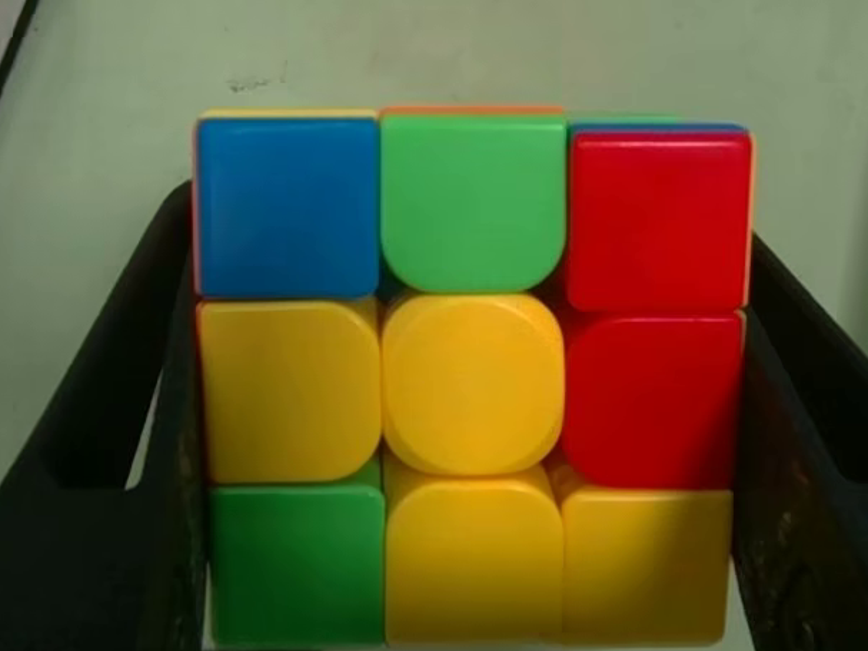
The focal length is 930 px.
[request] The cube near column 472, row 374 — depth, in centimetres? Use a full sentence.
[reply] The cube near column 472, row 374 is at a depth of 10.0 centimeters.
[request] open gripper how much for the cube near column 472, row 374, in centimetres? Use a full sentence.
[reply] The span of the cube near column 472, row 374 from edge to edge is 2.0 centimeters.
